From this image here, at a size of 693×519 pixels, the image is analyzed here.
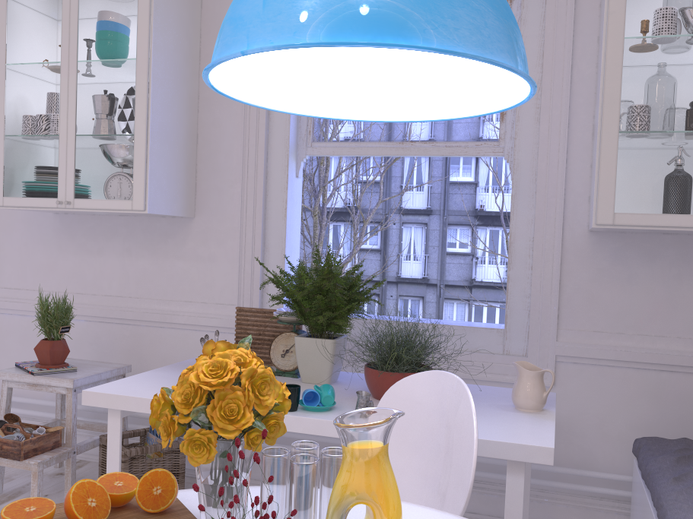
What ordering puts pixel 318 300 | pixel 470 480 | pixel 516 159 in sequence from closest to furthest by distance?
pixel 470 480, pixel 318 300, pixel 516 159

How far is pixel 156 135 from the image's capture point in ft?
9.62

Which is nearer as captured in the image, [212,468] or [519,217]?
[212,468]

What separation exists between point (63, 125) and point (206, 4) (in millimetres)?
878

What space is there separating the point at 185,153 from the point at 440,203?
11.4 feet

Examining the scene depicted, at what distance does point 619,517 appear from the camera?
2.68 meters

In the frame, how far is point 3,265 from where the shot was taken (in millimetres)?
3619

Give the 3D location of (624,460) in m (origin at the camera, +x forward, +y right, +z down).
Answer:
(2.68, 1.12, 0.81)

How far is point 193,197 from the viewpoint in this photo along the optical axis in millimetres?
3248

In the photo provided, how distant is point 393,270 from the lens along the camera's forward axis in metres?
6.40

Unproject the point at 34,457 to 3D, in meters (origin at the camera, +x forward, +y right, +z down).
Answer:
(2.65, -1.22, 0.78)

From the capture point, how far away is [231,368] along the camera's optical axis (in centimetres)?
104

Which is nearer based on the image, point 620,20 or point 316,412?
point 316,412

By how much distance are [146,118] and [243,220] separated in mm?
625

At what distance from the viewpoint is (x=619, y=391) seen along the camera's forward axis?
2.69m

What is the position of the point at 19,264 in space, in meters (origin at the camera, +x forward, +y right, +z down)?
(3.59, -1.72, 0.03)

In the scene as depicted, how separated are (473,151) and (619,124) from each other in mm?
773

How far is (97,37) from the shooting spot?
2948 millimetres

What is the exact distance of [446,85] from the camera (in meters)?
1.38

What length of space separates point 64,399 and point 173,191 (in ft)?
3.77

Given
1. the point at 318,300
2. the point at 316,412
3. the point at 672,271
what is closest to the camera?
the point at 316,412

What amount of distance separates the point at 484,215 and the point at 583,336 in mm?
3499

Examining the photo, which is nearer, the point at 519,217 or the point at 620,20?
the point at 620,20
